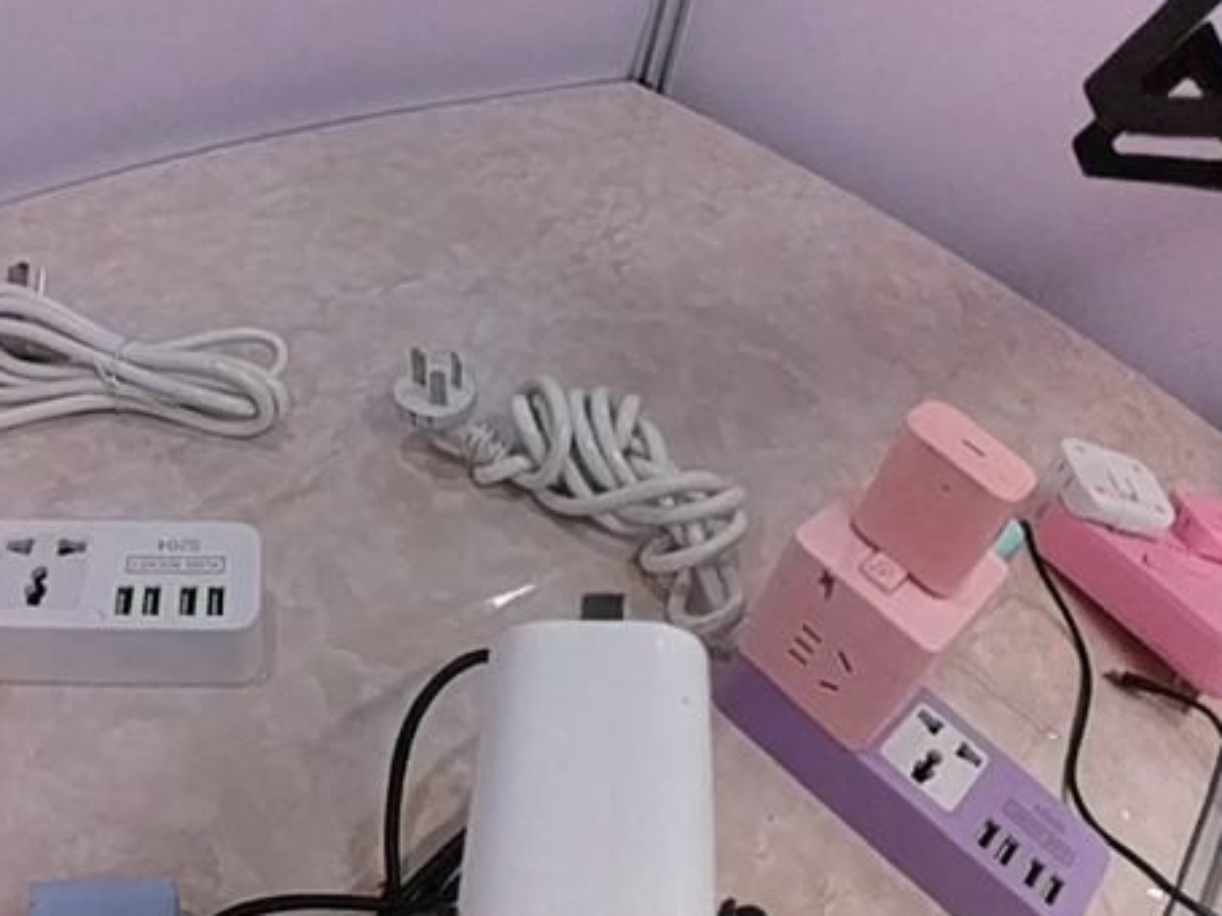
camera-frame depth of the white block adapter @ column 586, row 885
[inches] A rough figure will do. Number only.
3

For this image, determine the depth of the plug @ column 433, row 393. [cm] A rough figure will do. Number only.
39

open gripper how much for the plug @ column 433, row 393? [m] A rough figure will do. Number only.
0.03

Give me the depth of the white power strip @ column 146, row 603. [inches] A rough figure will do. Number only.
11

